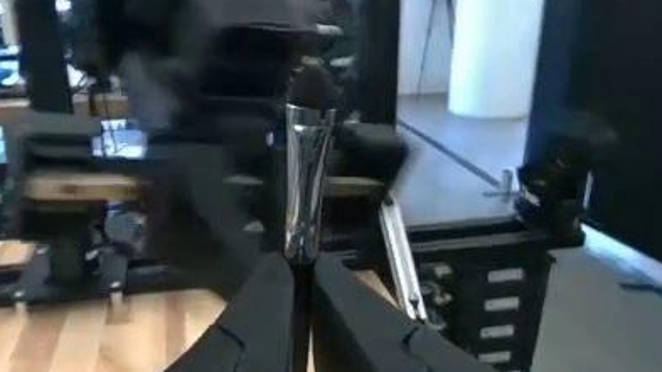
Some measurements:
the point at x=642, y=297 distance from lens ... 225.5 centimetres
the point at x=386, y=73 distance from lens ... 60.5 centimetres
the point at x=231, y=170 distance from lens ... 22.7 centimetres
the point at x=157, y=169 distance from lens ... 21.6 centimetres
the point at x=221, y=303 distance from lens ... 60.8 centimetres
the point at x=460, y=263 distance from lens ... 71.4 centimetres
